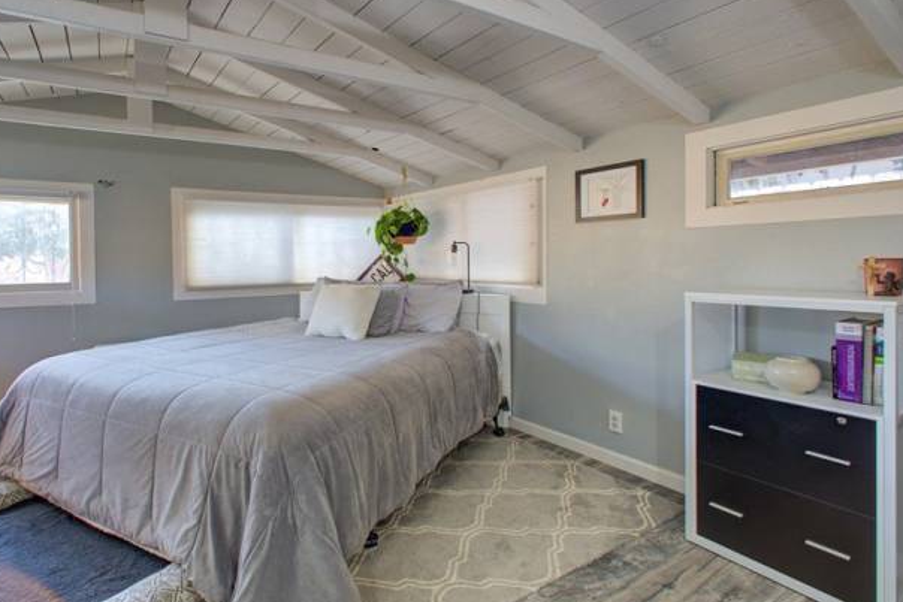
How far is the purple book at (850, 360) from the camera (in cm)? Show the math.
Endpoints: (854, 317), (850, 402)
True span ≈ 30.5 cm
Apparent span = sqrt((854 - 850)^2 + (402 - 317)^2) = 85 px
Focal length ≈ 480 px
Depth = focal length * true span / apparent span = 480 * 30.5 / 85 = 172.2 cm
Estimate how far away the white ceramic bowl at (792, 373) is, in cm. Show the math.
Endpoints: (764, 373), (822, 377)
True span ≈ 22.5 cm
Apparent span = sqrt((822 - 764)^2 + (377 - 373)^2) = 58 px
Depth = focal length * true span / apparent span = 480 * 22.5 / 58 = 186.2 cm
